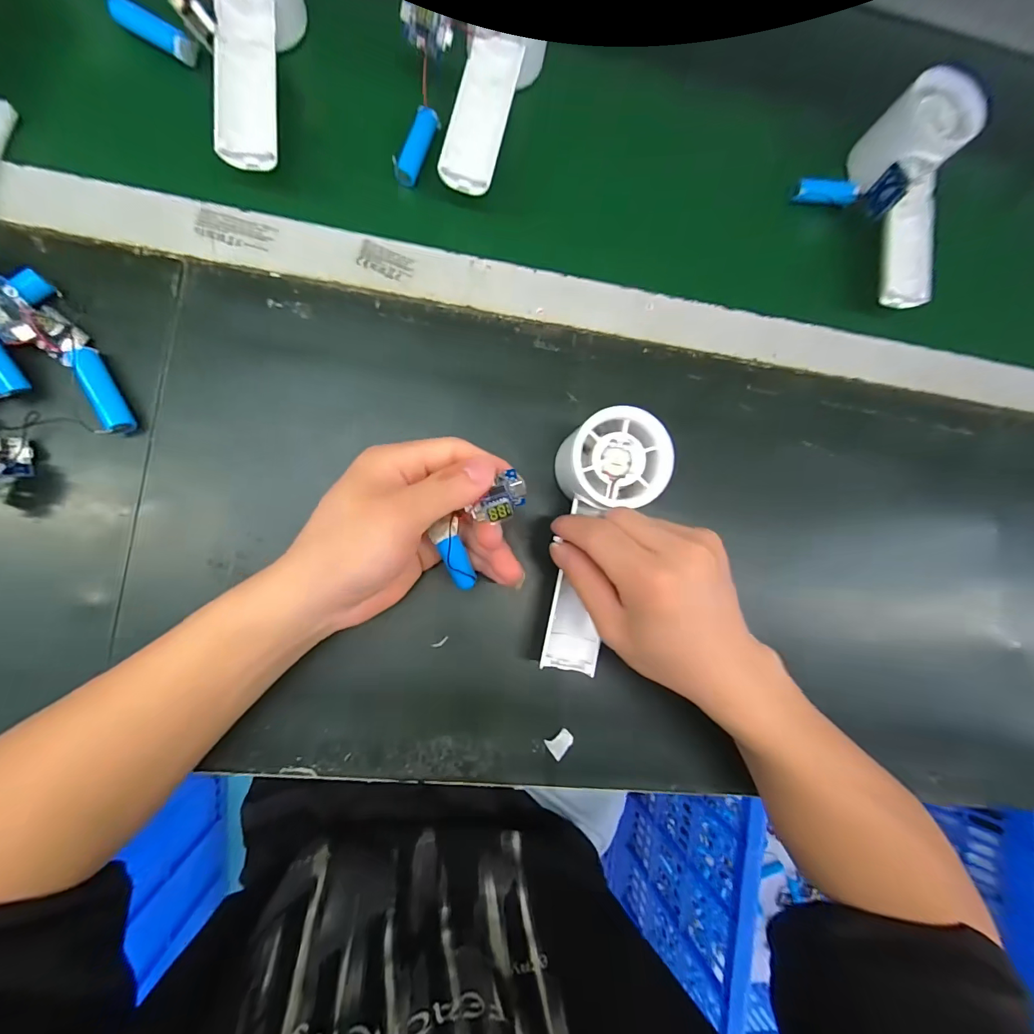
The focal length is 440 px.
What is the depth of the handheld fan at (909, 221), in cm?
32.4
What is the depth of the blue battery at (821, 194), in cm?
33.7
